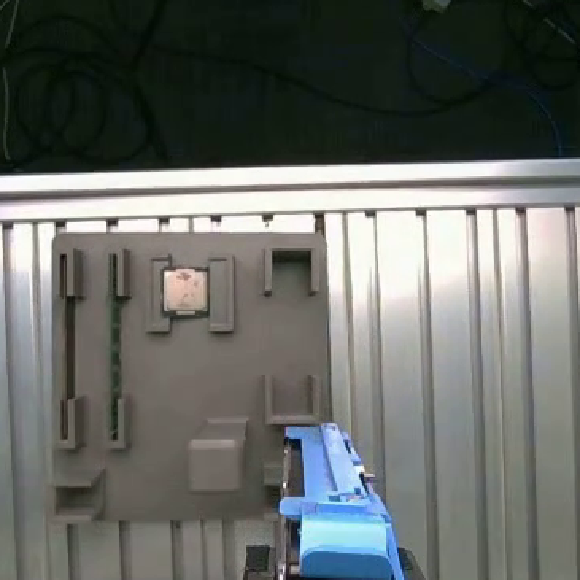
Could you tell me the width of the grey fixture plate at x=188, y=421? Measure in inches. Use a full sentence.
The breadth of the grey fixture plate at x=188, y=421 is about 8.0 in.
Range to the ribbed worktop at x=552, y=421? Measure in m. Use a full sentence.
Along the camera's viewing axis, the ribbed worktop at x=552, y=421 is 0.498 m out.
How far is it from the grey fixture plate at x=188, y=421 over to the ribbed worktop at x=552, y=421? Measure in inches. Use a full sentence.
The real-world distance between the grey fixture plate at x=188, y=421 and the ribbed worktop at x=552, y=421 is approximately 11.3 in.
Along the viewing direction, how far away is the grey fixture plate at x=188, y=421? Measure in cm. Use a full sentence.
Seen from the camera, the grey fixture plate at x=188, y=421 lies at a depth of 47.6 cm.
